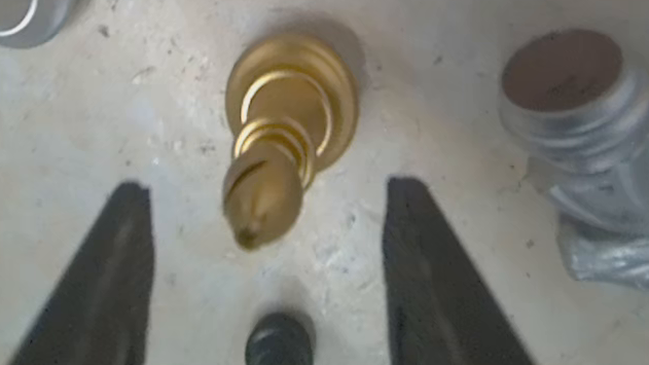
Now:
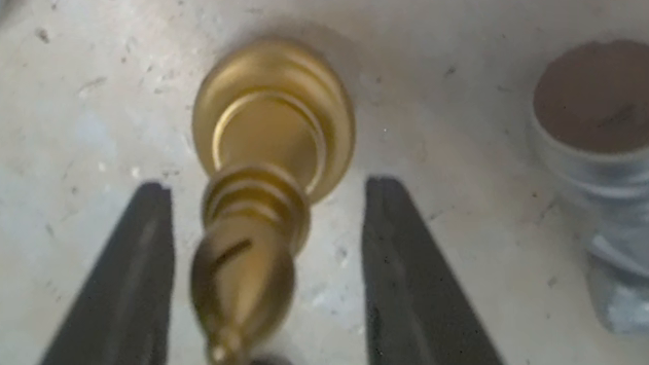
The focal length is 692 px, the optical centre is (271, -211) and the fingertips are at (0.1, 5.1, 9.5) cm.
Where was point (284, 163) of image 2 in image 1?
[298, 119]
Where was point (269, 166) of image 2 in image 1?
[287, 118]
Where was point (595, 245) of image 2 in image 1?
[555, 198]
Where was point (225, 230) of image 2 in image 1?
[249, 155]
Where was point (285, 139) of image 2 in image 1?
[301, 105]
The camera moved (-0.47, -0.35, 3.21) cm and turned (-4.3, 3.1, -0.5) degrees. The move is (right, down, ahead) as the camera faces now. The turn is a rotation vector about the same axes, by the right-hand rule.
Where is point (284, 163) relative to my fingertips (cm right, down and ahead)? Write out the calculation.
Same point in image 1: (298, 119)
Lens distortion: small
With the camera's turn undone = (298, 119) rotated by (4.3, -3.1, 0.5) degrees = (258, 57)
Disparity in y = 57 - 163 = -106 px
Pixels from centre = 57 - (-211) = 268 px
Depth = (focal length * move down - pixels from centre * move ahead) / disparity = (692 * (-0.35) - 268 * 3.21) / (-106) = (-242.2 - 860.28) / (-106) = -1102.48 / (-106) = 10.4 cm
Right of the camera: about 0.2 cm
Down from the camera: about 5.2 cm
Offset = (right, down, depth) - fingertips = (0.2, 5.2, 10.4) - (0.1, 5.1, 9.5) = (0.1, 0.1, 0.9) cm
Would closing now pinch that exact spot? maybe
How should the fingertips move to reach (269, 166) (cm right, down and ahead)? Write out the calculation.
Same point in image 1: (287, 118)
Lens distortion: small
With the camera's turn undone = (287, 118) rotated by (4.3, -3.1, 0.5) degrees = (247, 56)
Disparity in y = 56 - 166 = -110 px
Pixels from centre = 56 - (-211) = 267 px
Depth = (focal length * move down - pixels from centre * move ahead) / disparity = (692 * (-0.35) - 267 * 3.21) / (-110) = (-242.2 - 857.07) / (-110) = -1099.27 / (-110) = 10.0 cm
Right of the camera: about 0.0 cm
Down from the camera: about 5.1 cm
Offset = (right, down, depth) - fingertips = (0.0, 5.1, 10.0) - (0.1, 5.1, 9.5) = (-0.1, 0.0, 0.5) cm
Would closing now pinch that exact spot? yes
